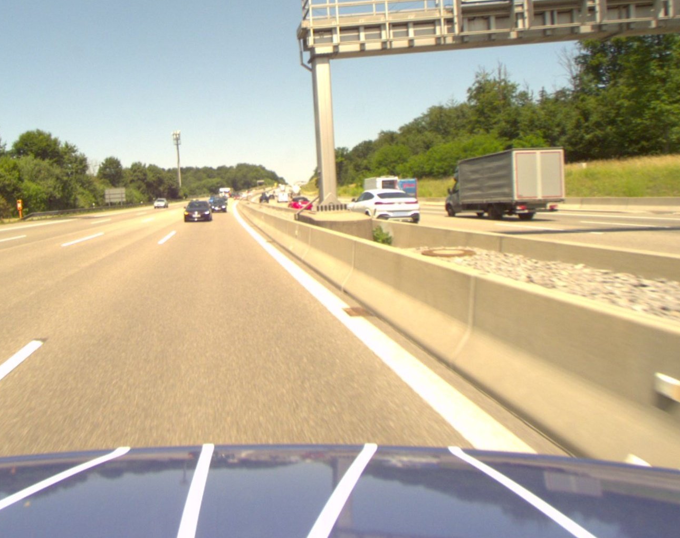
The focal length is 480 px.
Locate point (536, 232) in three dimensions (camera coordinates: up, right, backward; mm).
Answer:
(1465, 6647, -19940)

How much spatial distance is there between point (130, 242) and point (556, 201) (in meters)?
17.2

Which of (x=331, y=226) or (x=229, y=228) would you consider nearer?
(x=331, y=226)

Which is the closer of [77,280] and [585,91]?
[77,280]

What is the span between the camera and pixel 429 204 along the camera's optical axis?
57.8 ft

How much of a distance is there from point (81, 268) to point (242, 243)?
6.83 m

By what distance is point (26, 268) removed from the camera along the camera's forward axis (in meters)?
10.6

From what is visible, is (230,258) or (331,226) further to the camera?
(230,258)

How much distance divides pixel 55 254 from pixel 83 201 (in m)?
60.8

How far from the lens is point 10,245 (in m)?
16.2

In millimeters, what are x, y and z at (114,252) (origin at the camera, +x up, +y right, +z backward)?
(440, -7204, -14173)

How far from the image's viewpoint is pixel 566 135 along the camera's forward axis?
6867 cm

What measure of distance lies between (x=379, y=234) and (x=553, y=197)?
11750 millimetres

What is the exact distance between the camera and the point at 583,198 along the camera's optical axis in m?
22.4

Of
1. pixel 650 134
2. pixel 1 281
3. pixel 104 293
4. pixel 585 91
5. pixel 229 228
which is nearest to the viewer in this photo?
pixel 104 293

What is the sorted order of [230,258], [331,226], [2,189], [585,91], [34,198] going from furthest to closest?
[585,91] > [34,198] > [2,189] > [230,258] > [331,226]

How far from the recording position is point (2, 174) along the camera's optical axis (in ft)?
143

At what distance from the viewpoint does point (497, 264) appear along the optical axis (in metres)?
8.11

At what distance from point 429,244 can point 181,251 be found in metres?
7.84

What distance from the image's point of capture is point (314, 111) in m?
13.7

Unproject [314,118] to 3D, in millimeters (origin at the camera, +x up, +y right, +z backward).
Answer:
(4327, -817, -13719)

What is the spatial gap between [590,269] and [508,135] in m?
80.5

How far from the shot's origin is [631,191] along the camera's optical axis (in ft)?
123
